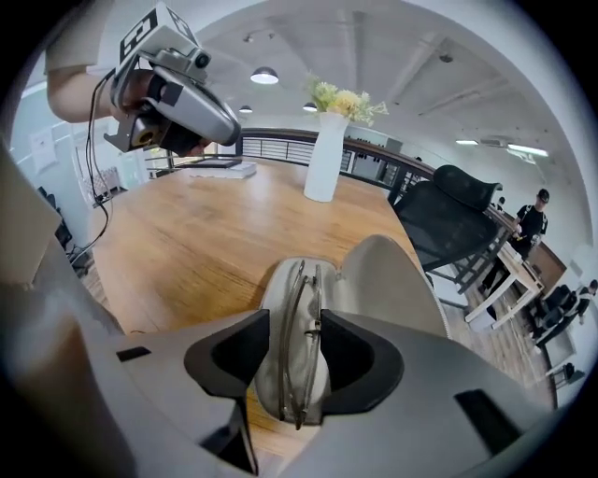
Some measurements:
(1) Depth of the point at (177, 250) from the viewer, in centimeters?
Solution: 18.9
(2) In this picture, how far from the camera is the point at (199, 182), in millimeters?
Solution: 447
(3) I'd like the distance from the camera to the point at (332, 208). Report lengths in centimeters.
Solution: 39.0
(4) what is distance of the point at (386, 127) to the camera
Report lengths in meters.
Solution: 4.309
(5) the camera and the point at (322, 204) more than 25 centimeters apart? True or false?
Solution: true
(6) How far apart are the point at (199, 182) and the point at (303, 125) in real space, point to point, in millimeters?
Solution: 6776
